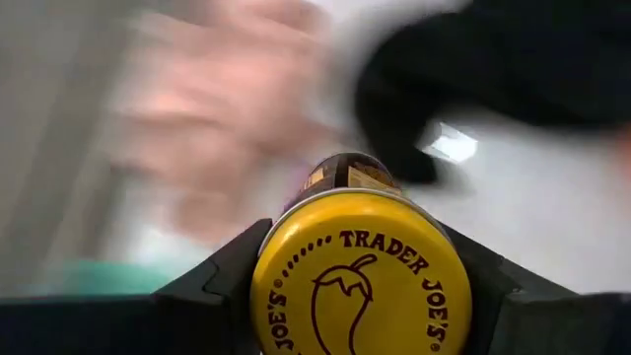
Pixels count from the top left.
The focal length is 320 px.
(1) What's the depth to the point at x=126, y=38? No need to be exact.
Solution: 48 cm.
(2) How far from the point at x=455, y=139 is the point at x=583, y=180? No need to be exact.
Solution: 11 cm.
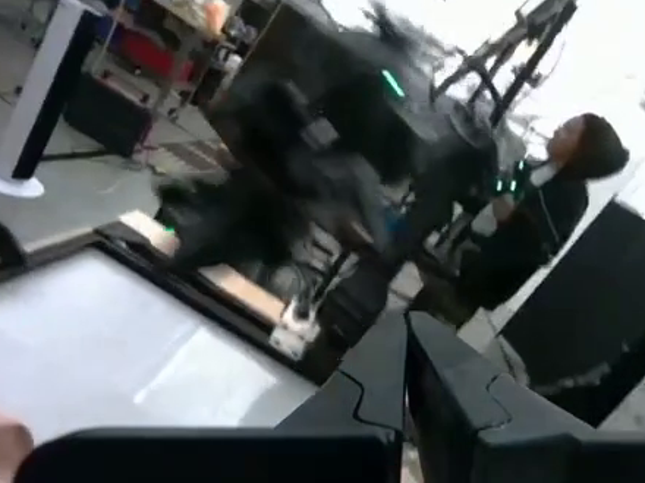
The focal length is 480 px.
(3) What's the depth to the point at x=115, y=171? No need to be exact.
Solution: 330 cm.
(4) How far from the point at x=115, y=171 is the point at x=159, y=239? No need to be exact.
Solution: 278 cm.
